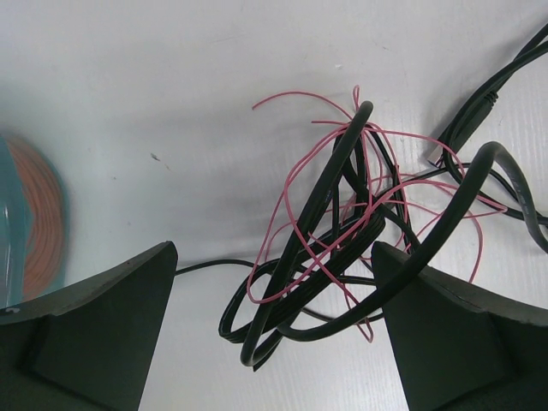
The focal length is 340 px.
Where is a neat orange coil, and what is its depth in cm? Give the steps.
Position in the image: (38, 179)
Endpoints: (32, 148), (47, 287)
Apparent size = √((47 - 32)² + (287 - 148)²) = 140 px
True size ≈ 9.7 cm
Depth = focal length · true size / apparent size = 340 · 9.7 / 140 = 23.6 cm
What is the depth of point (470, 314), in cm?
7.4
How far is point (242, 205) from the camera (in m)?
0.230
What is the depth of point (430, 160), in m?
0.216
